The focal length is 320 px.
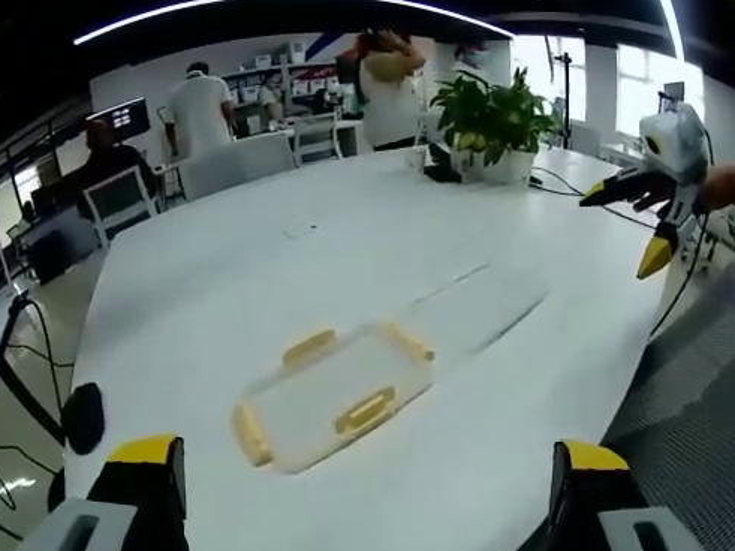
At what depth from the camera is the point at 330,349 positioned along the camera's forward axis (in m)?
0.337

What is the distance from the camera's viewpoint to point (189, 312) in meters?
0.419

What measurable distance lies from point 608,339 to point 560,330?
0.233 feet

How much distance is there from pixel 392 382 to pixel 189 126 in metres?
2.714

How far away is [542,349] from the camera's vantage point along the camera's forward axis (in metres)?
0.310

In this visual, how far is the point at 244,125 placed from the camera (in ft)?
16.682

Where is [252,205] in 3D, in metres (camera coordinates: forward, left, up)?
(0.821, 0.317, 0.194)

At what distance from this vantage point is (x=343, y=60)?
4.065 meters

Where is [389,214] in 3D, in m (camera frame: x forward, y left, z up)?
(0.665, -0.047, 0.129)

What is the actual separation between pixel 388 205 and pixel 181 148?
247.2 cm

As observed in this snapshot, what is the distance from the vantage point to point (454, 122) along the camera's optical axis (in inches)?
32.92

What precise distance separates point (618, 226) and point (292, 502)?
843 mm

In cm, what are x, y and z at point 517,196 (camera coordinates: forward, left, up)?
(75.2, -39.1, 21.2)

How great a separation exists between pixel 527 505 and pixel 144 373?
17.08 inches

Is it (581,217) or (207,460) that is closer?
(207,460)

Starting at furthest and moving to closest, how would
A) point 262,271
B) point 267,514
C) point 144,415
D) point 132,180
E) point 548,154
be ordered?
1. point 132,180
2. point 548,154
3. point 262,271
4. point 144,415
5. point 267,514

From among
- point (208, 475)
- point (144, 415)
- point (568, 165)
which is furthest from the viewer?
point (568, 165)

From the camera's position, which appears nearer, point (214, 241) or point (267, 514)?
point (267, 514)

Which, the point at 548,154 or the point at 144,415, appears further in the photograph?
the point at 548,154

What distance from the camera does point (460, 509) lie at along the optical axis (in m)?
0.180

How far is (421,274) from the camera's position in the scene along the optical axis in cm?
45.4

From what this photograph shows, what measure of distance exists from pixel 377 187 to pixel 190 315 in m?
0.598

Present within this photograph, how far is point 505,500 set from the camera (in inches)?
7.07
